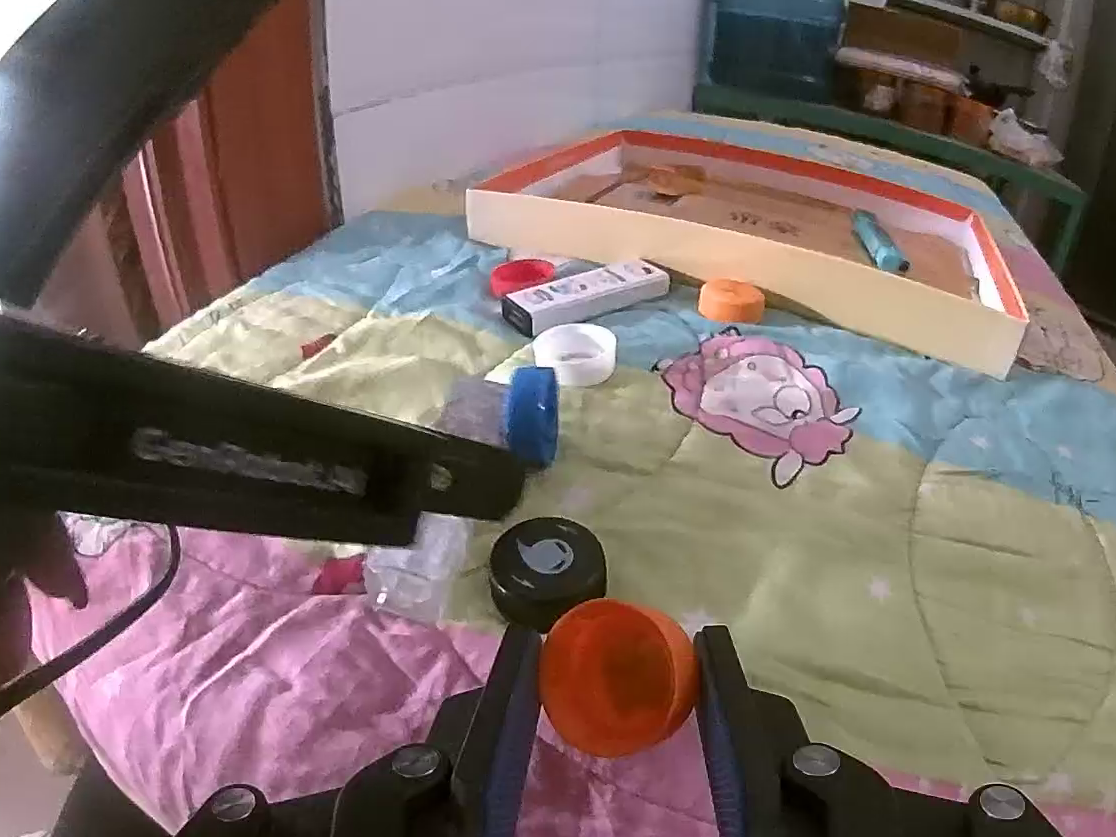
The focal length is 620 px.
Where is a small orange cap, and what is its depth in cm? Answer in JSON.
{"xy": [619, 675], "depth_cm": 11.2}
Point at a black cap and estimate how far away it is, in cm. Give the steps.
Pixel: (546, 563)
Edge pixels: (493, 601), (595, 538)
Apparent size = sqrt((595 - 493)^2 + (601 - 538)^2) = 120 px
Real size ≈ 3.0 cm
Depth = focal length * real size / apparent size = 620 * 3.0 / 120 = 15.5 cm
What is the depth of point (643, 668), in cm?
10.9
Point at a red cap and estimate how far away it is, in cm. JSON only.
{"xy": [519, 274], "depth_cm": 28.3}
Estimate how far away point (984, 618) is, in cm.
15.4
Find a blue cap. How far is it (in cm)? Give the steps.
Pixel: (535, 396)
Edge pixels: (531, 366), (531, 465)
Apparent size = 465 - 366 = 99 px
Real size ≈ 3.0 cm
Depth = focal length * real size / apparent size = 620 * 3.0 / 99 = 18.8 cm
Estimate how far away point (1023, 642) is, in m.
0.147
